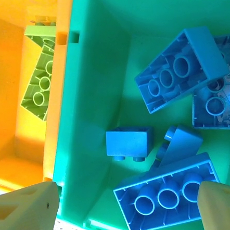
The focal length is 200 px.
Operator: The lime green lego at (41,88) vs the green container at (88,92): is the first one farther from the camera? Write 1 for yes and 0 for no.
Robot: 1
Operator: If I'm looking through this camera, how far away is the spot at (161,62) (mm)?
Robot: 139 mm.
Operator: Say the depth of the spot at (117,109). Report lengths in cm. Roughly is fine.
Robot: 18 cm.
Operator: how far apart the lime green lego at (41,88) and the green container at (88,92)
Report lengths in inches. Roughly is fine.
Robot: 3 in.
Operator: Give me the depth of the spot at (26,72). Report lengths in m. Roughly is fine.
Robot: 0.22 m.
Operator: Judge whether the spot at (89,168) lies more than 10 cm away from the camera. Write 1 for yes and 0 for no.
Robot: 1
